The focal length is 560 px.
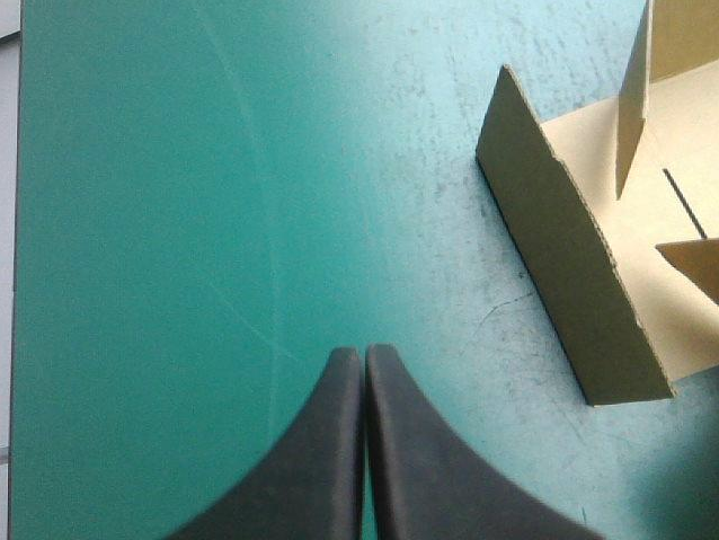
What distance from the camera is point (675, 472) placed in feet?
1.052

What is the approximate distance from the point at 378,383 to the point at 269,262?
30.3 centimetres

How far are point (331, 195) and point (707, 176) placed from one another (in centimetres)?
24.4

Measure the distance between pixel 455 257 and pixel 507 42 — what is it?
0.557 feet

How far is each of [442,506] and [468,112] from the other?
36.8cm

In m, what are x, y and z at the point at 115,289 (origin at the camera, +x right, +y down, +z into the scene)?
(-0.177, 0.014, 0.407)

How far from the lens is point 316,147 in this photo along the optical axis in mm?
410

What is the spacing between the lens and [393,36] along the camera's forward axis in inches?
16.68

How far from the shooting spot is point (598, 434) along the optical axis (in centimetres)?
33.2

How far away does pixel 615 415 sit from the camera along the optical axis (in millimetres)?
333

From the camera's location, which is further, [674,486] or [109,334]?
[109,334]

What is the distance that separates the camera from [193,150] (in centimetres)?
42.6

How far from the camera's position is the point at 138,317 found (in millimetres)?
398

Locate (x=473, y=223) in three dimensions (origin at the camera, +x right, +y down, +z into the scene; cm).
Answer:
(7.7, -3.1, 37.6)

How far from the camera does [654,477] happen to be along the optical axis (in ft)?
1.057

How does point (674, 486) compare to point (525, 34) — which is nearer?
point (674, 486)

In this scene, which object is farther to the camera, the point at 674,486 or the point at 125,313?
the point at 125,313

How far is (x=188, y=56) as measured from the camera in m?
0.450

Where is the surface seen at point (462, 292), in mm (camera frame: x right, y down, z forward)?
(67, 15, 366)

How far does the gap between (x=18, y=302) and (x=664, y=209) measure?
45.4 centimetres

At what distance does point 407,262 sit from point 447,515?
31.7cm
